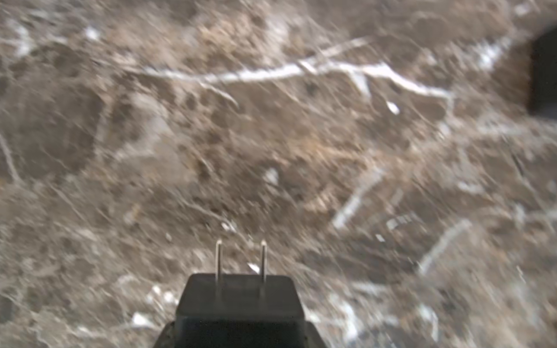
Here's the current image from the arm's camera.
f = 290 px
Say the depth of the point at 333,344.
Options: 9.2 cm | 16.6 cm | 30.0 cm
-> 16.6 cm
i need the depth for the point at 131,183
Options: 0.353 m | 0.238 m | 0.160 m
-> 0.160 m
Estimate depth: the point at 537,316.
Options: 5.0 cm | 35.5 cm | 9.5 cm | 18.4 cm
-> 18.4 cm
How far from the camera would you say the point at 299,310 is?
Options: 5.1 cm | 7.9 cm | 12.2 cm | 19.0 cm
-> 7.9 cm
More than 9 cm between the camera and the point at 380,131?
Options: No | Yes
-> Yes
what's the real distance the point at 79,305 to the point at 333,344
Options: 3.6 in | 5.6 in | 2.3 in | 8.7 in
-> 5.6 in
